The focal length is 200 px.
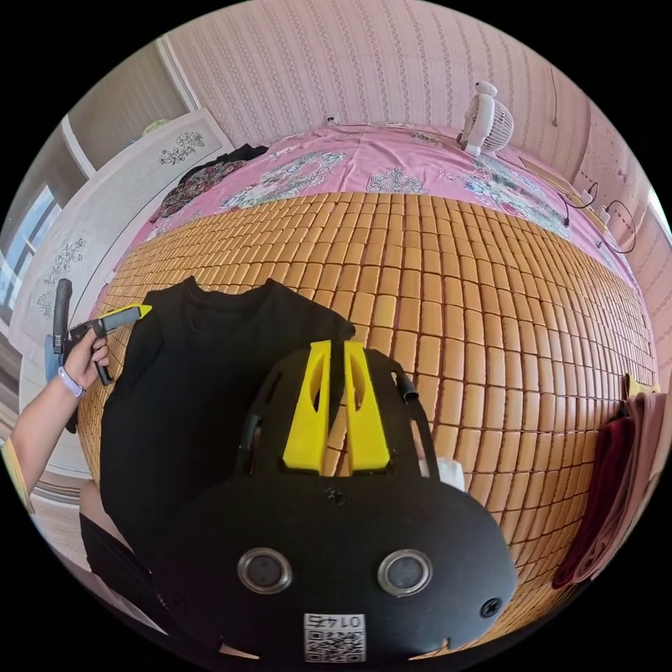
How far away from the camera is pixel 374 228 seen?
0.223 m

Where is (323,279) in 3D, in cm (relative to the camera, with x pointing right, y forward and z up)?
(-1.5, 20.1, 6.7)

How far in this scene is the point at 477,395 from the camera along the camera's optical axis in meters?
0.130

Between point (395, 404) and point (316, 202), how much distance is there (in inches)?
12.80

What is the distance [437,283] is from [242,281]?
0.753 ft

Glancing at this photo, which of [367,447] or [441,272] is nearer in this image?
[367,447]

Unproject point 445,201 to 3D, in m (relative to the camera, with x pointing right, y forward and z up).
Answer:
(0.167, 0.229, 0.217)

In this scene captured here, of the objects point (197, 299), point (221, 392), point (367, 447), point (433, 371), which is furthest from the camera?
point (197, 299)

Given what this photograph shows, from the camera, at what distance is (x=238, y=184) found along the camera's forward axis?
17.13 inches

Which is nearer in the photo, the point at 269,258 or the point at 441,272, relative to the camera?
the point at 441,272

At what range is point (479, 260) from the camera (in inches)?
7.03

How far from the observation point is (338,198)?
269mm

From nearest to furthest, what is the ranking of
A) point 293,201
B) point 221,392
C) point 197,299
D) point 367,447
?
point 367,447, point 221,392, point 197,299, point 293,201

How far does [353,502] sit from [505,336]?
0.619 ft

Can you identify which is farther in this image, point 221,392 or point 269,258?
point 269,258

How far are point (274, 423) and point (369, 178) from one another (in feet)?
1.364

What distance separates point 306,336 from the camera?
0.178 m

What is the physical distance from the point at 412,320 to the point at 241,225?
341 millimetres

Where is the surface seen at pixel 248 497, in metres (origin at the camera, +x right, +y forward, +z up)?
(-0.025, 0.042, -0.043)

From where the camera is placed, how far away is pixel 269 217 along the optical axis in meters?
0.287

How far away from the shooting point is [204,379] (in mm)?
185

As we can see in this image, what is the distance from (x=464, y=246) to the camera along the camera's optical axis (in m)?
0.188

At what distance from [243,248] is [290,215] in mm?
91
